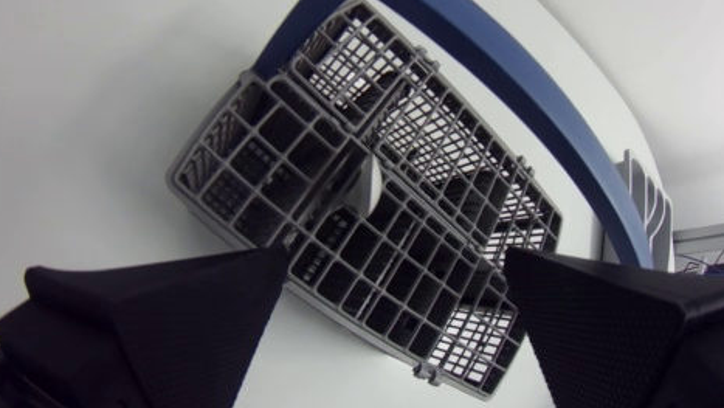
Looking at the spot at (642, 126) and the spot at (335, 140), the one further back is the spot at (642, 126).
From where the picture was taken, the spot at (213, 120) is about 14 centimeters away.
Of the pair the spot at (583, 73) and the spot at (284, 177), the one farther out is the spot at (583, 73).
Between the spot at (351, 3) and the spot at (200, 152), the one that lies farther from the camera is the spot at (351, 3).
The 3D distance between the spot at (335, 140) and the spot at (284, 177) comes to 3 centimeters.
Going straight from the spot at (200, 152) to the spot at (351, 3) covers 12 centimeters.
